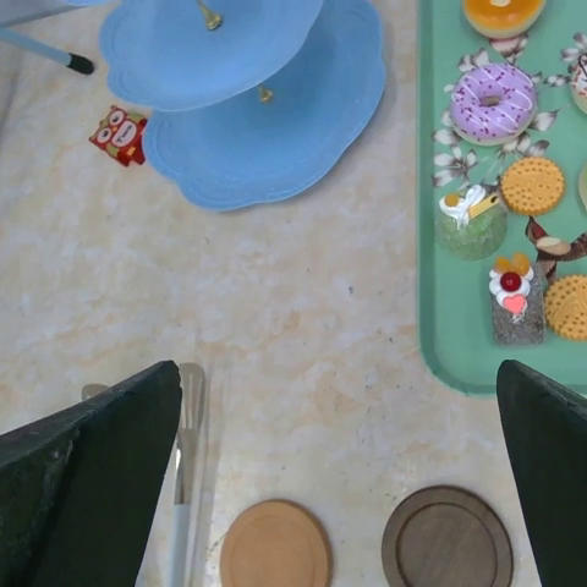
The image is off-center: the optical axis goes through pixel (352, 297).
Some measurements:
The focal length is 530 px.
quick one: x, y, z of the purple donut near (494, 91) from the camera in inches? axes x right, y down, z forward.
(4.5, -6.5, 16.7)
Find the orange biscuit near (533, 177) in the camera frame (x right, y down, z forward) and report its coordinates in inches.
(5.5, -3.6, 16.1)
